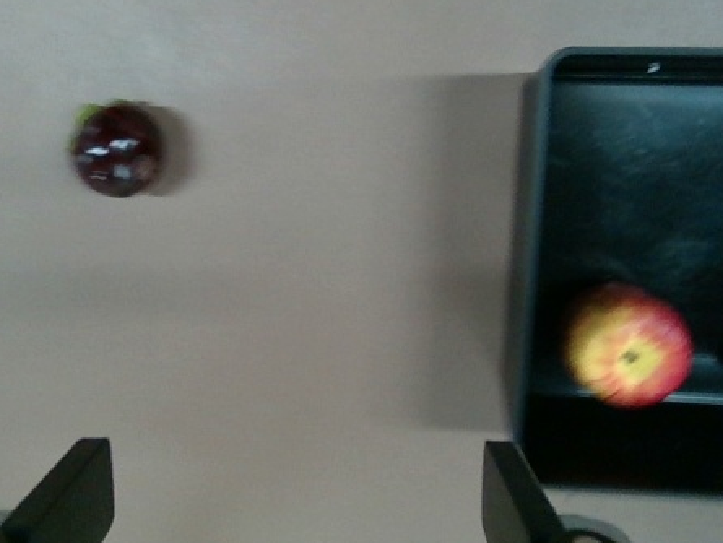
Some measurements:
Is the point at (216, 417) at a shallower depth than the apple @ (627, 350)?
no
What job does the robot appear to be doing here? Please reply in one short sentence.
It seems to be sorting or moving fruit-like items between the table and a dark tray.
What's the depth to the point at (691, 238)?
42.1 cm
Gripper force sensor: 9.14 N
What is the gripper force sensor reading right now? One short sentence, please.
The gripper force sensor reads 9.14 N.
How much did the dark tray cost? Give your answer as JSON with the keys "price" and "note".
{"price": null, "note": "The photo can't show what the tray cost, so I can't tell."}
Estimate the camera's range to the point at (309, 189).
43.2 cm
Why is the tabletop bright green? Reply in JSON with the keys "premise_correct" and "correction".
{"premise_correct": false, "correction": "The tabletop is not bright green; it is a pale beige-grey."}
